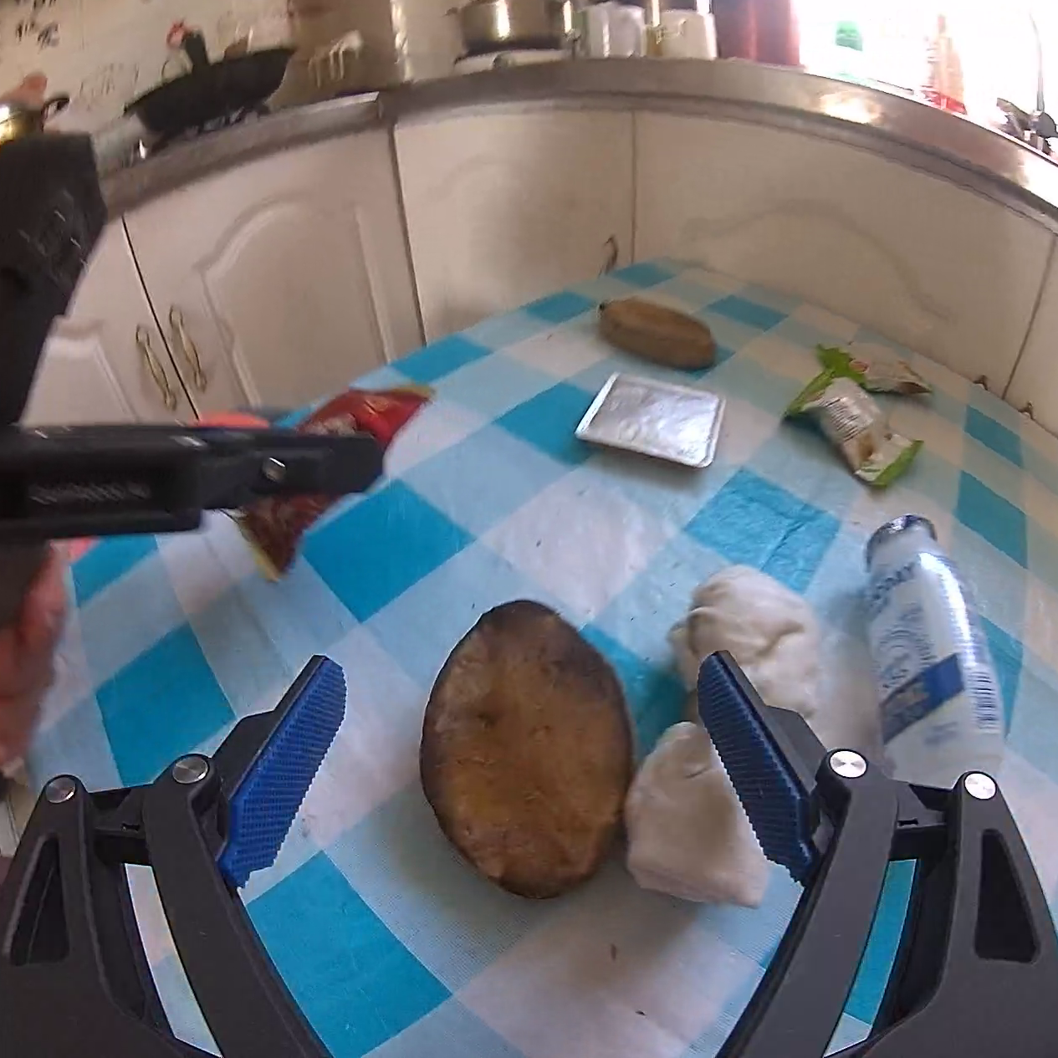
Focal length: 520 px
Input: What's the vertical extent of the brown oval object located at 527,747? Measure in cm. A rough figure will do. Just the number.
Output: 3
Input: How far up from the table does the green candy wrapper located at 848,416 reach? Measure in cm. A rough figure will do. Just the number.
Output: 2
